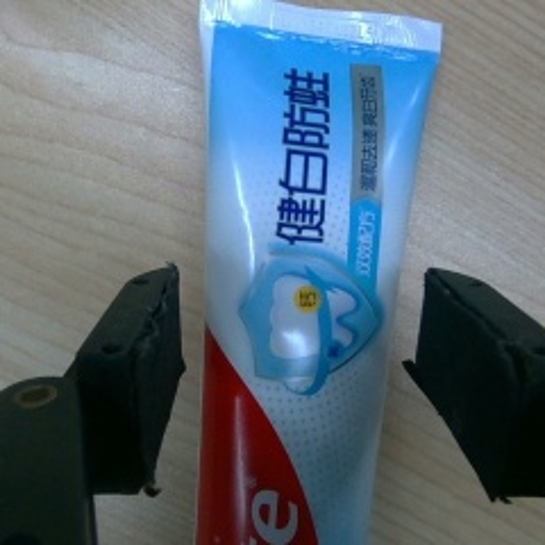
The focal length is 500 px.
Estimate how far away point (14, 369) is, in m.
0.13
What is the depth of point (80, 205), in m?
0.13
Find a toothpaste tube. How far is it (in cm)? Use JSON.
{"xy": [321, 73], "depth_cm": 11.1}
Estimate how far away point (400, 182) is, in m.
0.11
